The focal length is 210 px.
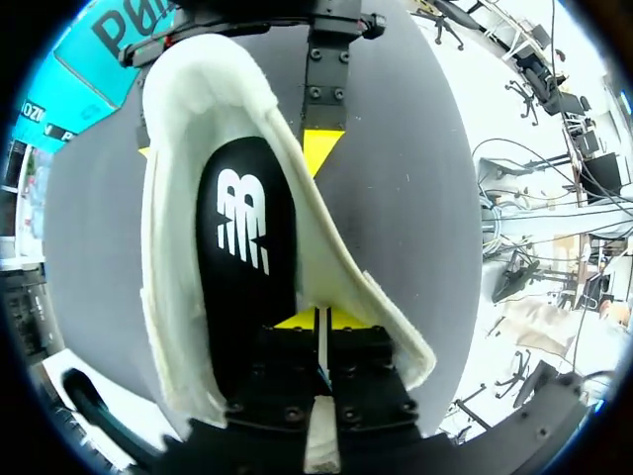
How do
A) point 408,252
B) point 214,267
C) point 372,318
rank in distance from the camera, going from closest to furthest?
point 372,318, point 214,267, point 408,252

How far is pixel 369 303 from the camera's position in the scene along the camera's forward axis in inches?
3.62

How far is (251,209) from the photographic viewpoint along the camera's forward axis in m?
0.114

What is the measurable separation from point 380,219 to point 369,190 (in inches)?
0.96

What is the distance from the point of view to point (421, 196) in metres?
0.166

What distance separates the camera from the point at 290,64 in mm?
154

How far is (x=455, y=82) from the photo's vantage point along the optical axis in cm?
82.9

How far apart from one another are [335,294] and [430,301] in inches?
4.48

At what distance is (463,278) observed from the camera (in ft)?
0.564

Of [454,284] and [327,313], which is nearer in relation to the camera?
[327,313]

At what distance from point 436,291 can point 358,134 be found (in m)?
0.157

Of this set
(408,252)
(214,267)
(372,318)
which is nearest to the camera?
(372,318)

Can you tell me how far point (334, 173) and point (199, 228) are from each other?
4.14 inches

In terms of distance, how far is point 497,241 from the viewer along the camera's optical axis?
0.679 metres

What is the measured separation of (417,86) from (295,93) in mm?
139

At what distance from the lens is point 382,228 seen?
0.527ft

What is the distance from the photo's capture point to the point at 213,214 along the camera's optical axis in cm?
11.0

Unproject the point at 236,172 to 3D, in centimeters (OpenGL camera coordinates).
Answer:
(-5.0, 3.6, -11.3)

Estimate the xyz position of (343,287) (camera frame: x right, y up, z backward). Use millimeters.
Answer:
(12, -28, -104)

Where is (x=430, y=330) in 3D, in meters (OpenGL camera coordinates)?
(0.107, -0.094, -0.166)

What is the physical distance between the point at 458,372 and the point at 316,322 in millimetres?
233

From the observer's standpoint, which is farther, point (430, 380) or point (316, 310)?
point (430, 380)

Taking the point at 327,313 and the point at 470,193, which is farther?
the point at 470,193
